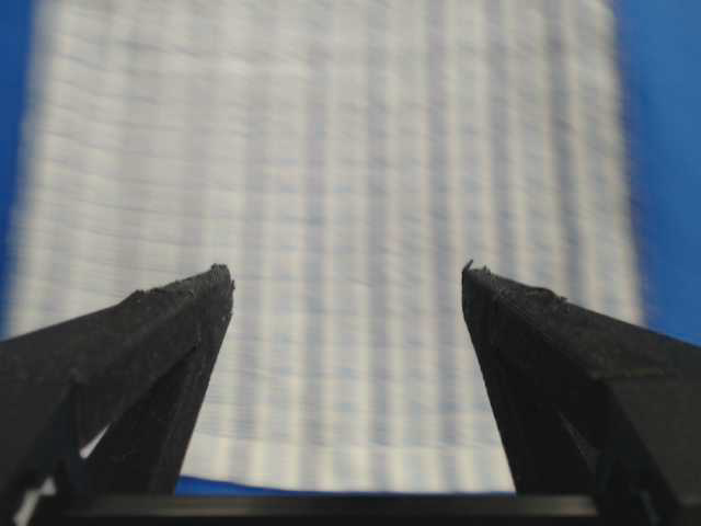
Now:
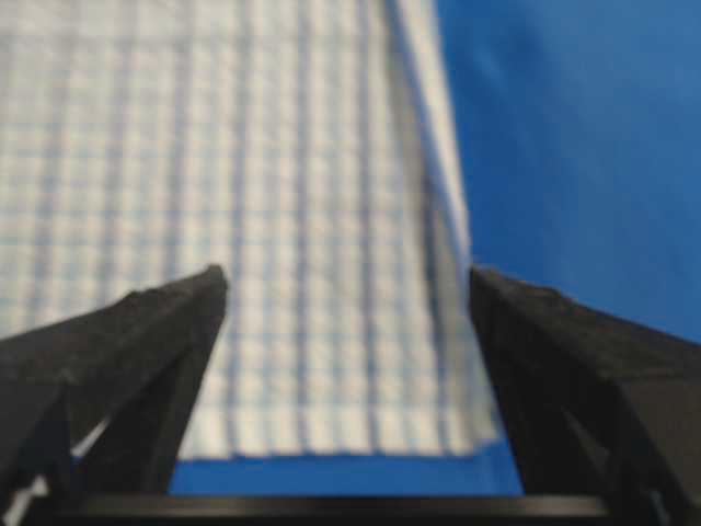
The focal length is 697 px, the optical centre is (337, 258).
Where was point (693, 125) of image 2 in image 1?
out of view
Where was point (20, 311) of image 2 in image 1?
hidden
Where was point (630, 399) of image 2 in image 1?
on the gripper
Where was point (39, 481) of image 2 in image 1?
on the gripper
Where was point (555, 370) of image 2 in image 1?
on the gripper
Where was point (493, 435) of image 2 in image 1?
hidden
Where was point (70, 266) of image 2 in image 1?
hidden
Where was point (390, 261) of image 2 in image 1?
hidden
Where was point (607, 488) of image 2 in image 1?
on the gripper
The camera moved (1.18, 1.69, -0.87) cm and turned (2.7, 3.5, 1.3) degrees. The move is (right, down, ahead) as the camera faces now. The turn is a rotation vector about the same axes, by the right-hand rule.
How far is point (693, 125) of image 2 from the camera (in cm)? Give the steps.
Same point in image 1: out of view, so can't triangulate
Estimated depth ≈ 29.0 cm
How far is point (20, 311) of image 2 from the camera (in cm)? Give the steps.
Same point in image 1: hidden, so can't triangulate
Estimated depth ≈ 25.6 cm
